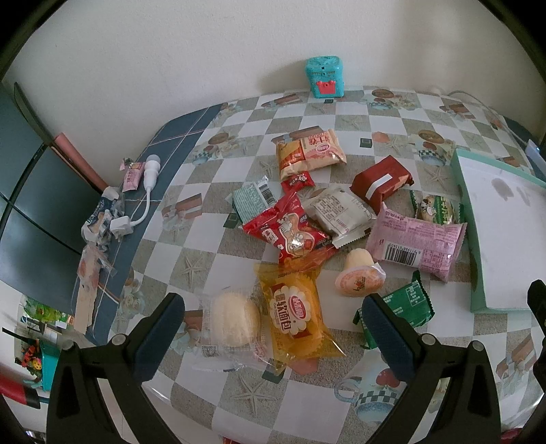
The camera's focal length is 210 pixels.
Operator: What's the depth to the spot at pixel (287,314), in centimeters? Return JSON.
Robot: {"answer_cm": 16.5}
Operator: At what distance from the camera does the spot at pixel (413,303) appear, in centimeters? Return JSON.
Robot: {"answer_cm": 15.4}
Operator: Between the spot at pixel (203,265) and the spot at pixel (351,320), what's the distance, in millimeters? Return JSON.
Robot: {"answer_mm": 197}
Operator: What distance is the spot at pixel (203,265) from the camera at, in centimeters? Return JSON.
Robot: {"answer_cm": 27.2}
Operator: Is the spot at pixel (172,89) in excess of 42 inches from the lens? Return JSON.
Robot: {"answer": false}
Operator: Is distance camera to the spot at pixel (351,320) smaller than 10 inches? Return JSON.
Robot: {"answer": true}
